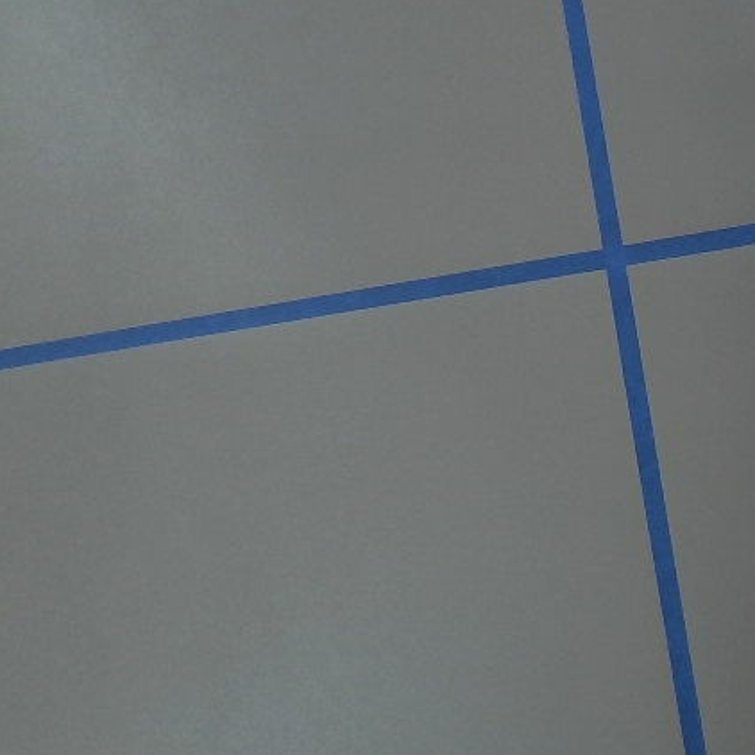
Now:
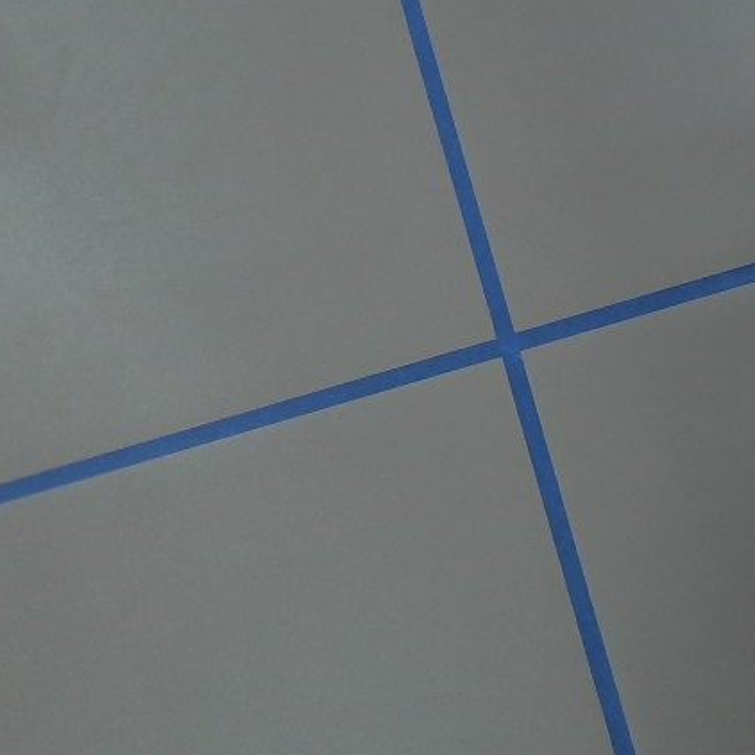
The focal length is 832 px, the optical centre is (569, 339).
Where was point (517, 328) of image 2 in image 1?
[626, 241]
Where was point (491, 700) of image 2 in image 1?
[554, 617]
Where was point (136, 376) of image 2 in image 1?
[222, 243]
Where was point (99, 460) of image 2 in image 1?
[177, 325]
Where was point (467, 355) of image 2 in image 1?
[570, 262]
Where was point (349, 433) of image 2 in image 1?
[438, 330]
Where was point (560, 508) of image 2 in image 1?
[649, 435]
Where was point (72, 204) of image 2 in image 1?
[168, 52]
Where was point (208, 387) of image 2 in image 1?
[296, 263]
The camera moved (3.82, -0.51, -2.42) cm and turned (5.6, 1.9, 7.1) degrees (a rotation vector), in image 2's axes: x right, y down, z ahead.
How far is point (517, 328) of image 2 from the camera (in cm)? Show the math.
Match in image 1: (626, 241)
Lens distortion: small
With the camera's turn undone = (626, 241) rotated by (-5.6, -1.9, -7.1) degrees = (591, 318)
Shift in x = 591 − 517 = 74 px
Pixels from centre = 591 − 569 = 22 px
Depth = (focal length × move right − pixels from centre × move ahead) / shift = (832 × 3.82 − 22 × (-2.42)) / 74 = (3178.24 − (-53.24)) / 74 = 3231.48 / 74 = 43.7 cm
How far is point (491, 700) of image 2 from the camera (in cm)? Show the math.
Match in image 1: (554, 617)
Lens distortion: small
With the camera's turn undone = (554, 617) rotated by (-5.6, -1.9, -7.1) degrees = (566, 712)
Shift in x = 566 − 491 = 75 px
Pixels from centre = 566 − 569 = -3 px
Depth = (focal length × move right − pixels from centre × move ahead) / shift = (832 × 3.82 − (-3) × (-2.42)) / 75 = (3178.24 − 7.26) / 75 = 3170.98 / 75 = 42.3 cm
